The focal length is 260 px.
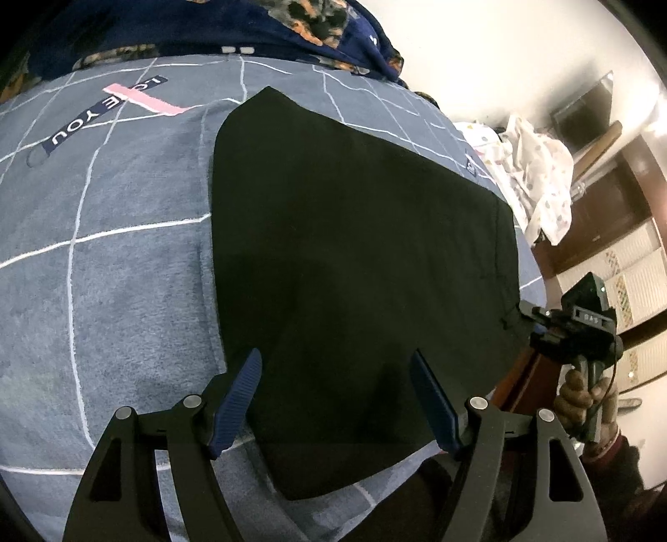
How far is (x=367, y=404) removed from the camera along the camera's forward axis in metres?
0.13

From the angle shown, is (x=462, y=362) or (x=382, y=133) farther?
(x=382, y=133)

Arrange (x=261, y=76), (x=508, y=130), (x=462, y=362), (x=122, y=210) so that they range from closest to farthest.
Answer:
1. (x=122, y=210)
2. (x=462, y=362)
3. (x=261, y=76)
4. (x=508, y=130)

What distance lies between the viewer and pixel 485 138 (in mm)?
714

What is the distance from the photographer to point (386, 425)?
0.412 feet

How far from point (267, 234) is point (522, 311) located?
0.27 metres

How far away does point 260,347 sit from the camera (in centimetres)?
11.9

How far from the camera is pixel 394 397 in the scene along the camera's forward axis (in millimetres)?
134

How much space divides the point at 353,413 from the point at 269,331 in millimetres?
62

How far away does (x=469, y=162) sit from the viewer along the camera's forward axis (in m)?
0.44

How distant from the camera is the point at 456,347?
0.18m

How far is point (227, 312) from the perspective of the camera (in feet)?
0.40

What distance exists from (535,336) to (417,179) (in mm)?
245

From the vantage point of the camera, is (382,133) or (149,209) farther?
(382,133)

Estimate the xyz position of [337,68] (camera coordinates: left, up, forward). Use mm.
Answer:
(-5, 365, 325)

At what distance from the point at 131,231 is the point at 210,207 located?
2.06 inches

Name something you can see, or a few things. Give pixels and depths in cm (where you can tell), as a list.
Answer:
- white spotted cloth (537, 175): 69.2 cm
- grey-blue bedspread (124, 271): 10.2 cm
- dark blue patterned blanket (325, 29)

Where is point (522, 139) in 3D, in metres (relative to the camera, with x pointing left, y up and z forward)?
(-0.784, 0.595, 0.723)
